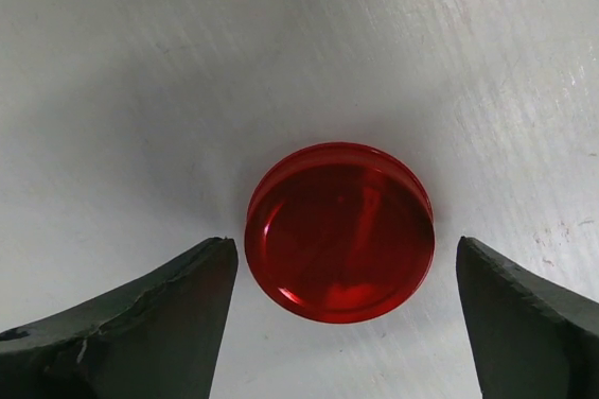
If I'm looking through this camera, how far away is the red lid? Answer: approximately 14.3 cm
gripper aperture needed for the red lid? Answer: approximately 6.0 cm
